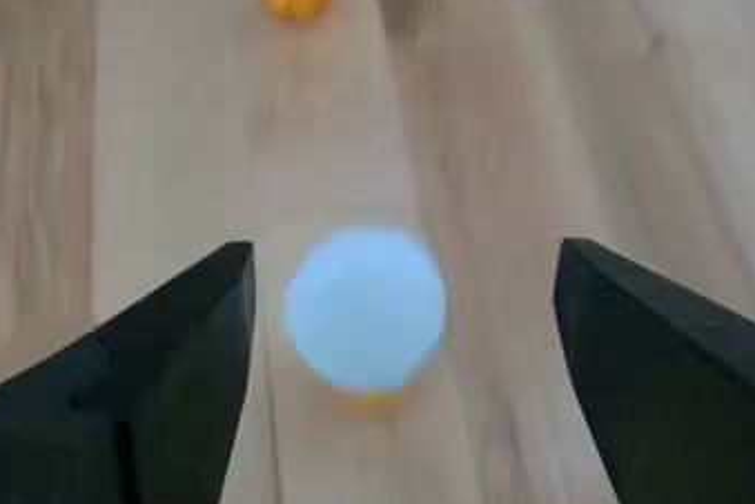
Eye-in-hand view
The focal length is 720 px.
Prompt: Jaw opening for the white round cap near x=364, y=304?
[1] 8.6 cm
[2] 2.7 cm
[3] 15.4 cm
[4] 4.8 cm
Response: [2]

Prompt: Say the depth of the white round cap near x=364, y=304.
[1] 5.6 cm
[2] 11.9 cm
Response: [2]

